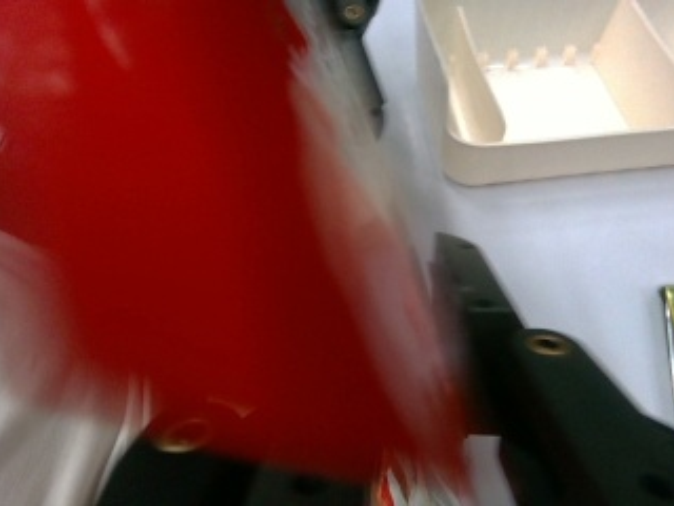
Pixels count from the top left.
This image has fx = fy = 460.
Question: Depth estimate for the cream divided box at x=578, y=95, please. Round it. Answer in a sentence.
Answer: I'd say 36 cm.

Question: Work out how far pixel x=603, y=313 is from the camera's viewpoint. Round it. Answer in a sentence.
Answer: It's 26 cm away.

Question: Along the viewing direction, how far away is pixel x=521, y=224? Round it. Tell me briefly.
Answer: Somewhere near 30 cm.

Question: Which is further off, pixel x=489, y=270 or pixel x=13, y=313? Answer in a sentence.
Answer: I think pixel x=13, y=313.

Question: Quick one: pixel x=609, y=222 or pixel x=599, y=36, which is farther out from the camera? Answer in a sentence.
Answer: That would be pixel x=599, y=36.

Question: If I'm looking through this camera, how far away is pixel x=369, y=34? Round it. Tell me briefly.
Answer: 43 cm, roughly.

